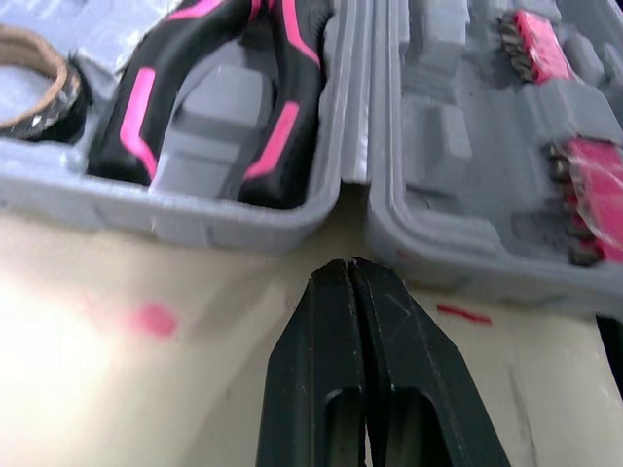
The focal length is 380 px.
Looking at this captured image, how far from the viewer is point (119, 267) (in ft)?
0.319

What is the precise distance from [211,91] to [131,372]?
0.079m

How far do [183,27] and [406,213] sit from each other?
0.080 metres

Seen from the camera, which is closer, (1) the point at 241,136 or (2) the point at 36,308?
(2) the point at 36,308

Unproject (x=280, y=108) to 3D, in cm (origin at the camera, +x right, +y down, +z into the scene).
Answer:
(-1.0, -3.4, 10.1)

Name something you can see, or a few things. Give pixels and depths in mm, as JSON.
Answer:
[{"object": "tape roll", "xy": [34, 82], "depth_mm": 99}, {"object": "pliers", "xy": [300, 119], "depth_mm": 98}, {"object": "case", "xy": [428, 146], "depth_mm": 120}]

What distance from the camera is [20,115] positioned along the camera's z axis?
0.085 meters

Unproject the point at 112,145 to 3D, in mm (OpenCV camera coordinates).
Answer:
(-47, -21, 86)

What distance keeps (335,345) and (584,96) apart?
13.1 cm

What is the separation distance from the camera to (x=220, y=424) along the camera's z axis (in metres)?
0.085

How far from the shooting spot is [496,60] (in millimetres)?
154

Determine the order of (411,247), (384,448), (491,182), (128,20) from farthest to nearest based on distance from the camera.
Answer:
(491,182) > (128,20) > (411,247) > (384,448)

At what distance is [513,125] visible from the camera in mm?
136

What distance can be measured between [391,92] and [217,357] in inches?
3.21

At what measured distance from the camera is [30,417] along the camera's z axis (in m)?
0.079

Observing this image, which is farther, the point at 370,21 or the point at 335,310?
the point at 370,21

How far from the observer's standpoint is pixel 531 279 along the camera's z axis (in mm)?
91

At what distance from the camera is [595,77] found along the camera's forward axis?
0.481 feet
